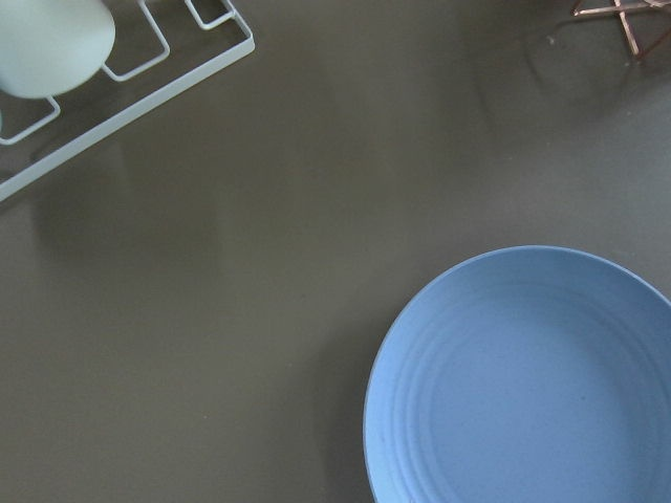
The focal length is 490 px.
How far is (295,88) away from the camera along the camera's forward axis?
14.10 inches

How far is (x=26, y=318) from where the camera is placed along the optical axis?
1.048 feet

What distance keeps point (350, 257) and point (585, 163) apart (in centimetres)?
18.5

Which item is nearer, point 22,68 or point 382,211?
point 22,68

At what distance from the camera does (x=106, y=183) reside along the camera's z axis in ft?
1.11

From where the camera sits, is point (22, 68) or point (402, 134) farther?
point (402, 134)

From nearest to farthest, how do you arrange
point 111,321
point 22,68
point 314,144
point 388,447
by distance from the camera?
point 22,68
point 388,447
point 111,321
point 314,144

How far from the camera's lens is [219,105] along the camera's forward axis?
1.161 feet

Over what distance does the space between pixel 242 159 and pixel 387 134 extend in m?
0.10

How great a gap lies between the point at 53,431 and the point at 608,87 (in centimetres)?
45.5

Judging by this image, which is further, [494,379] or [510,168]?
[510,168]

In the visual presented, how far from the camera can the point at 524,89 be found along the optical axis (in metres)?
0.36

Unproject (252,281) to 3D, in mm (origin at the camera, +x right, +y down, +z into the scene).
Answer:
(-57, 18, 330)

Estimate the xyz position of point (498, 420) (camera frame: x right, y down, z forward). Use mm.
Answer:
(106, 108, 317)

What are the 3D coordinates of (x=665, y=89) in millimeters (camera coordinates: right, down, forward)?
(250, -125, 368)

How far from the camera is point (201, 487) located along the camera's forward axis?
11.94 inches

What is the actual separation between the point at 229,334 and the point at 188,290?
41 millimetres

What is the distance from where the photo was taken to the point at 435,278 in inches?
13.25

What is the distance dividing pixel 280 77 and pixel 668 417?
0.35 m

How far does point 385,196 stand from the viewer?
34.5 cm

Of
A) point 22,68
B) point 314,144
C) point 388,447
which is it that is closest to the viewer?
point 22,68

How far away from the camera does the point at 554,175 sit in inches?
13.86

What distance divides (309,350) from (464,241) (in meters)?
0.13
